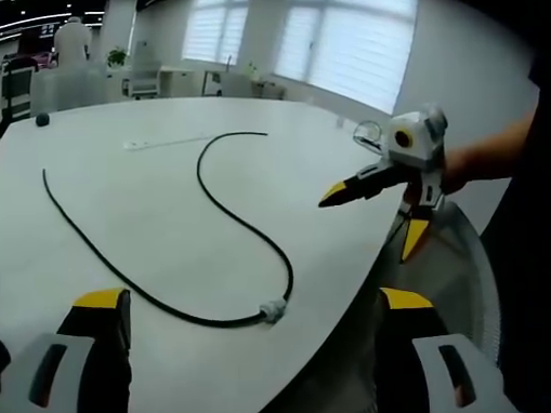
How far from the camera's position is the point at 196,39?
3488 mm

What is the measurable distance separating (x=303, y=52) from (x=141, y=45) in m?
4.712

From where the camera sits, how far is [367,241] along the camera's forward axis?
0.442 meters

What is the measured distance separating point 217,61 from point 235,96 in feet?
8.244

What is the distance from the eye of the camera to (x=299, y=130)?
1.062 metres

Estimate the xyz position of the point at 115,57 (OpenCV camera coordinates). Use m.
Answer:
(-2.451, -2.313, 2.343)

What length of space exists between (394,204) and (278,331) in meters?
0.545

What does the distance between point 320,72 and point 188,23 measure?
3470 millimetres

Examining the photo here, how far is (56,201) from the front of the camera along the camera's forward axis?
27.0 cm

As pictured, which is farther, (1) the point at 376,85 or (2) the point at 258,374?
(1) the point at 376,85

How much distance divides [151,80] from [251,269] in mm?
3651

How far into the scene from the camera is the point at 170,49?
4034mm

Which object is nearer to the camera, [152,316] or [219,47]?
[152,316]

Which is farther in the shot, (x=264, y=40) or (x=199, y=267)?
(x=264, y=40)

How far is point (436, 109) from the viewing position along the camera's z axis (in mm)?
214

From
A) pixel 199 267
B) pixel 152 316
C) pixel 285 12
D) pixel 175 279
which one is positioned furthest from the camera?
pixel 285 12

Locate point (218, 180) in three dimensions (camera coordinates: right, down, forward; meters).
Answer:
(-0.124, -0.057, 0.484)

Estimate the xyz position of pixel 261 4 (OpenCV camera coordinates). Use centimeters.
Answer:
(-11.5, -304.7, 246.9)

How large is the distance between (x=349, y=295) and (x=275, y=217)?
19.6 centimetres

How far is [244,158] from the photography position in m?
0.612

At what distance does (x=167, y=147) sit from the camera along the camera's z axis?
55.1 cm

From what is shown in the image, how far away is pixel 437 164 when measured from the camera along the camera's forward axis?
0.245 m

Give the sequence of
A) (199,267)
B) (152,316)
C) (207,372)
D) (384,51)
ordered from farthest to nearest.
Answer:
1. (384,51)
2. (199,267)
3. (152,316)
4. (207,372)
